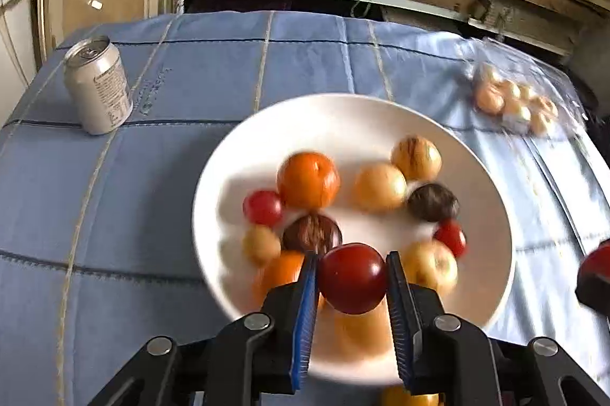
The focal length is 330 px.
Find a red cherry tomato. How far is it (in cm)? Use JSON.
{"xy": [352, 270], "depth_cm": 10.8}
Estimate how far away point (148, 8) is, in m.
0.854
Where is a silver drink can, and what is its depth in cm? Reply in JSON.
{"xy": [93, 75], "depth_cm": 21.3}
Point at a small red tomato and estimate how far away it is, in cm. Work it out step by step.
Position in the image: (261, 206)
Edge pixels: (262, 189), (262, 224)
Span in pixels = 224 − 189 = 35 px
Actual span ≈ 2.5 cm
Depth = focal length × actual span / span in pixels = 330 × 2.5 / 35 = 23.6 cm
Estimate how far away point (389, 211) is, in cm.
27.7
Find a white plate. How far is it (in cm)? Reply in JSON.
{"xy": [355, 130], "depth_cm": 31.9}
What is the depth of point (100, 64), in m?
0.216
